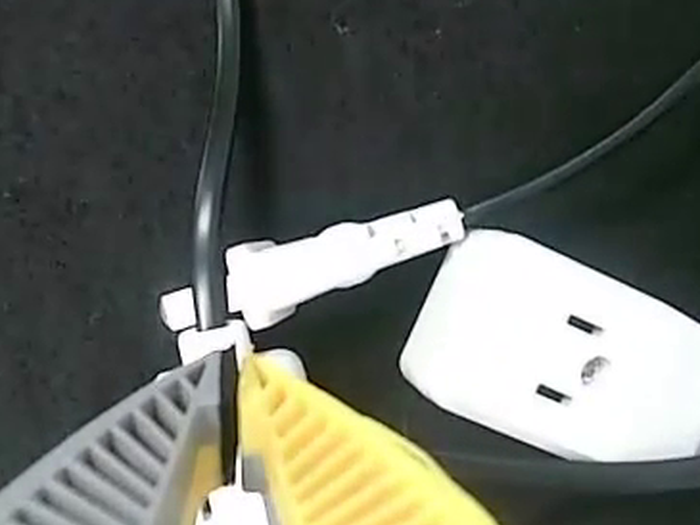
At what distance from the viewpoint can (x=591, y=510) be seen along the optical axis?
16.3cm

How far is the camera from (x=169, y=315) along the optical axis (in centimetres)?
14.6

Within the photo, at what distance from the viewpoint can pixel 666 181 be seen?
0.534 ft

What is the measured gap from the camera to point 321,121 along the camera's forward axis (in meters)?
0.16

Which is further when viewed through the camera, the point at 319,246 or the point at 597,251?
the point at 597,251

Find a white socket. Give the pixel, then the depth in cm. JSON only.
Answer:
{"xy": [568, 349], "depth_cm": 14.0}

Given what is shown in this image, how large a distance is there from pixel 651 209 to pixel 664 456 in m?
0.04

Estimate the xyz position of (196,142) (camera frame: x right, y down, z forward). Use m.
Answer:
(-0.028, -0.022, 0.159)

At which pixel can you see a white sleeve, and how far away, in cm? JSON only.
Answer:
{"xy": [325, 259], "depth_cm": 14.2}

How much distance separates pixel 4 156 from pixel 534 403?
10.3 centimetres

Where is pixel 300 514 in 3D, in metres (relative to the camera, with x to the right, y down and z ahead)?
(-0.006, 0.029, 0.099)

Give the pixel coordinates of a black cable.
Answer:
(227, 83)

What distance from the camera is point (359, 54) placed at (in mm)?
160

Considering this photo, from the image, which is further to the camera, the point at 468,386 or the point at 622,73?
the point at 622,73

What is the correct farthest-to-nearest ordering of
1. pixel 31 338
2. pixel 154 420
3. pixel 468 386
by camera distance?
1. pixel 31 338
2. pixel 468 386
3. pixel 154 420

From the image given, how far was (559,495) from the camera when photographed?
0.16 meters

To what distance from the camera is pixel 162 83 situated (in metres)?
0.16

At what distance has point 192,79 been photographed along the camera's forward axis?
0.16 metres

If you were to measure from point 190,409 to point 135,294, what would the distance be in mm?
51

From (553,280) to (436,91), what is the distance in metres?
0.04
